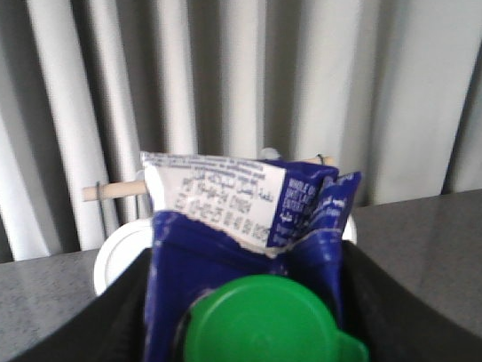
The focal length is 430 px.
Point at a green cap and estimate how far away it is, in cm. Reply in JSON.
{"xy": [263, 334], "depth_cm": 8.0}
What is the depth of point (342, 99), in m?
0.552
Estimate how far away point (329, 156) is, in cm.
59.1
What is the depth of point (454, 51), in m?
0.566
